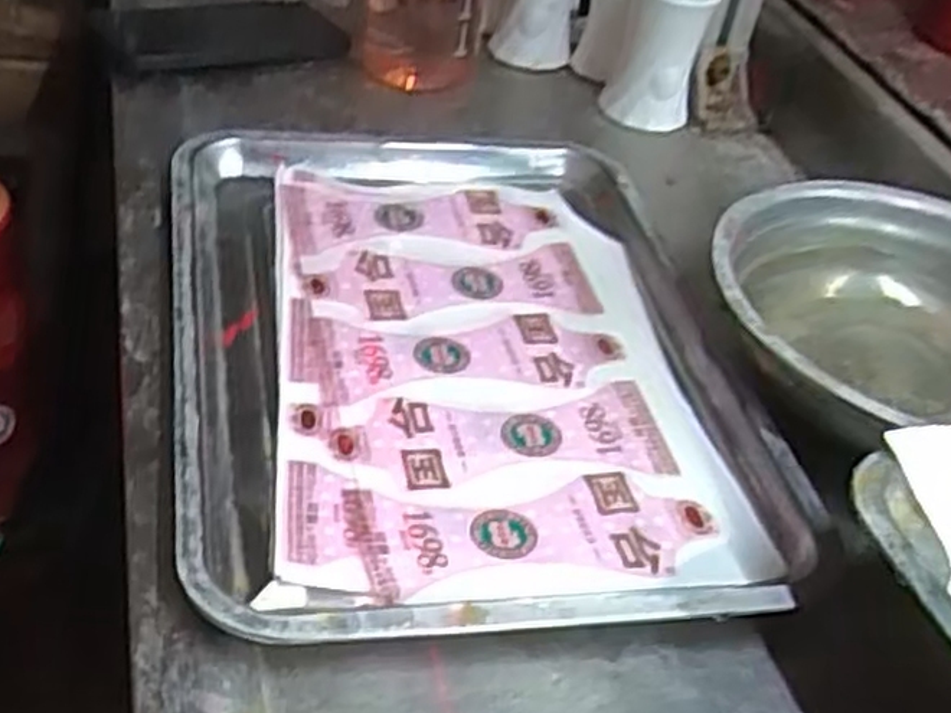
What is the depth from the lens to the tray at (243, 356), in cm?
47.6
